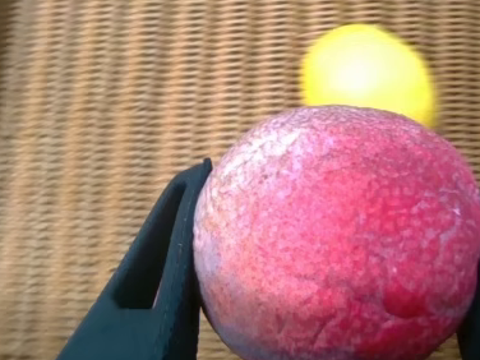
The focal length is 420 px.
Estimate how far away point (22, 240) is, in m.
0.24
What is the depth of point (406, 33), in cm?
27.7
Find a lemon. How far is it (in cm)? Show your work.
Position in the image: (364, 72)
Endpoints: (304, 58), (431, 81)
Size in pixels = √((431 - 304)² + (81 - 58)²) = 129 px
True size ≈ 6.8 cm
Distance = focal length × true size / size in pixels = 420 × 6.8 / 129 = 22.1 cm
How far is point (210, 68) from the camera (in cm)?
26.7
